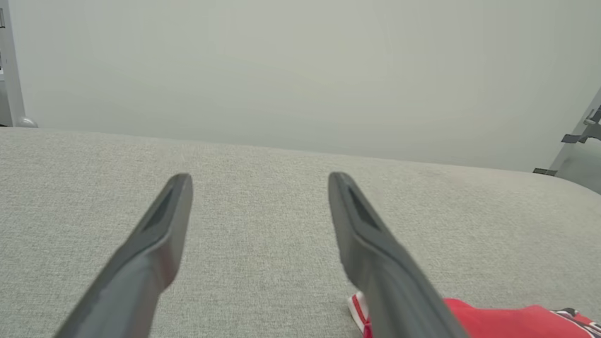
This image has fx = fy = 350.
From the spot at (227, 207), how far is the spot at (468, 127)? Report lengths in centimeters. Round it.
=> 64 centimeters
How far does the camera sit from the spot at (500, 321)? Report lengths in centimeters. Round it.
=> 27 centimeters
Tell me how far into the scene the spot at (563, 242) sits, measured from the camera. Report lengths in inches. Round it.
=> 17 inches
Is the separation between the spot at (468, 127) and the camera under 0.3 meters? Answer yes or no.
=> no
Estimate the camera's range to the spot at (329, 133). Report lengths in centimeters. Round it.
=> 75 centimeters
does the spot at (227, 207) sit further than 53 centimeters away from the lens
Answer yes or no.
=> no
